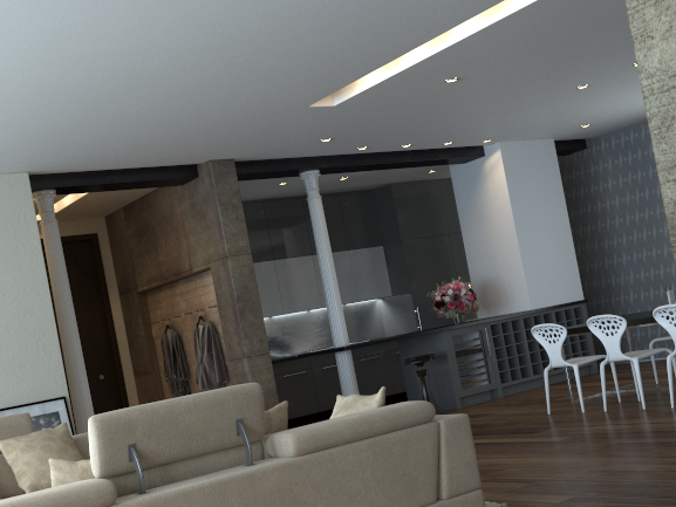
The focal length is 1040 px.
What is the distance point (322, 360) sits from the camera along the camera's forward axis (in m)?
13.3

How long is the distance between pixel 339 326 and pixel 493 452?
12.9 feet

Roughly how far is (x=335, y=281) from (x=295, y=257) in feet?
8.23

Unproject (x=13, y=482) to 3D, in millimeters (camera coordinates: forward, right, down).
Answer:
(7226, -2238, 1588)

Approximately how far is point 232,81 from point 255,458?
11.8ft

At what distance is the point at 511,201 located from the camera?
40.9 feet

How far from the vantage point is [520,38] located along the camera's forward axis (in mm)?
7752

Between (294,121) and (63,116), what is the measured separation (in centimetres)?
225

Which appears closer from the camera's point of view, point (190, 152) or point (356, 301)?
point (190, 152)

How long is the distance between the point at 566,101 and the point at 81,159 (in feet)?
15.9

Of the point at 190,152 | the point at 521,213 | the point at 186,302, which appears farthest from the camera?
the point at 521,213

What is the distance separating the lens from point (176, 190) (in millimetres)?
11063

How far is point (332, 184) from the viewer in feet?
44.3

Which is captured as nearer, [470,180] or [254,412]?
[254,412]

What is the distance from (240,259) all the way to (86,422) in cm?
214

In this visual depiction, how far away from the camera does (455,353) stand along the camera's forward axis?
460 inches

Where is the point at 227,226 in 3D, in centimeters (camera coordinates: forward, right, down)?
(1035, -108, -26)

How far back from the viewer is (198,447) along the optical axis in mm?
4473

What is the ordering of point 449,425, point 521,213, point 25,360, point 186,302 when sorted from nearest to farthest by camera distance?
point 449,425, point 25,360, point 186,302, point 521,213

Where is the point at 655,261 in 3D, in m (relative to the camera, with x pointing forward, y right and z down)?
(12.98, 4.02, 0.10)

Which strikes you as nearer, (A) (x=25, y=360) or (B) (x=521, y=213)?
(A) (x=25, y=360)

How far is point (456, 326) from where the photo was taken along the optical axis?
11.7m

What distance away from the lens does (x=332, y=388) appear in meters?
13.3
